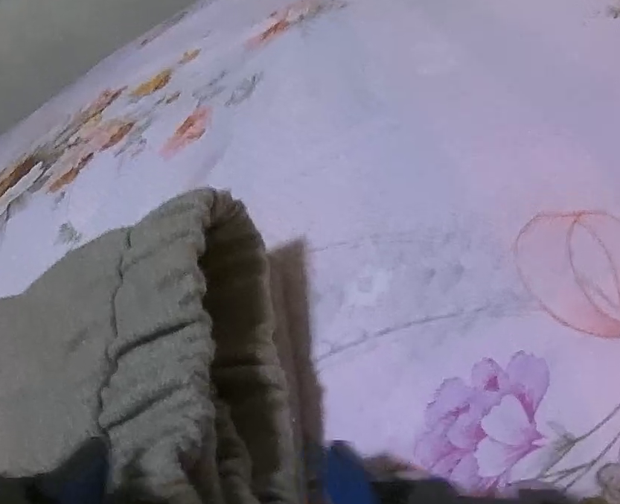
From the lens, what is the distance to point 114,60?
1.067 meters

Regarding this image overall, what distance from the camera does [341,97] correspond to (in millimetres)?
364

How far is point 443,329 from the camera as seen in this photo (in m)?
0.192

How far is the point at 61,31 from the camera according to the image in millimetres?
1740

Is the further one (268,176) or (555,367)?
(268,176)

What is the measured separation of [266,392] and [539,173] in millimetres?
151

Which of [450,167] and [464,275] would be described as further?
[450,167]

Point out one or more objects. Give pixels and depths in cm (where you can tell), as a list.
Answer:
- pants (10, 366)
- sheet (494, 113): 27.3 cm

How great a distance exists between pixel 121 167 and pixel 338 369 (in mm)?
356

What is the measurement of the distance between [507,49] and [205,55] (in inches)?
16.67

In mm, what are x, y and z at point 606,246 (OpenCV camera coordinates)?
(109, -5, 182)

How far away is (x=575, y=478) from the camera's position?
13.0 cm

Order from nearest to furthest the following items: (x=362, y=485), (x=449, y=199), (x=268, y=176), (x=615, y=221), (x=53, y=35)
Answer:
(x=362, y=485)
(x=615, y=221)
(x=449, y=199)
(x=268, y=176)
(x=53, y=35)

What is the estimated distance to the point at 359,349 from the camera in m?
0.203

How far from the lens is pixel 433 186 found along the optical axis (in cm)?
25.2

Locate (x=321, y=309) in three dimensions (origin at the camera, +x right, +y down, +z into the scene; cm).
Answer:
(0.5, 2.3, 22.7)

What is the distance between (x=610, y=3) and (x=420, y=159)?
20.3 cm

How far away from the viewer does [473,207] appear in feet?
0.752
